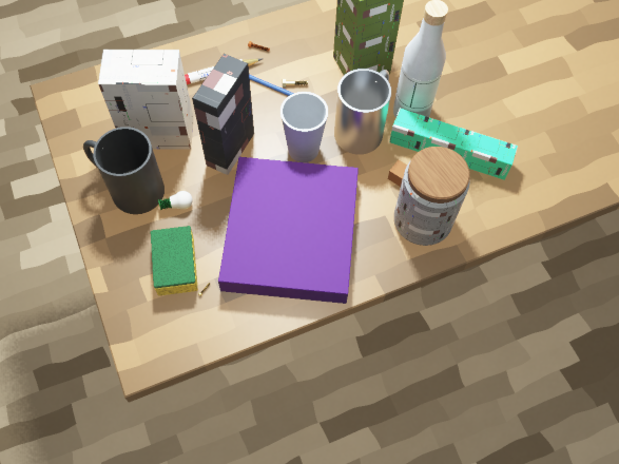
<question>Find the depth of the cube at <398, 173>. Give it in inches. Just the number.</question>
<answer>42.8</answer>
<question>Find the depth of the box at <367, 19>. Give it in inches. Just the number.</question>
<answer>41.3</answer>
<question>Find the depth of the spot at <311, 135>. Give it in inches. Just the number.</question>
<answer>41.0</answer>
<question>Find the depth of the spot at <366, 84>. Give it in inches. Just the number.</question>
<answer>42.9</answer>
<question>Find the depth of the jar at <431, 195>. Give it in inches. Just the number.</question>
<answer>36.9</answer>
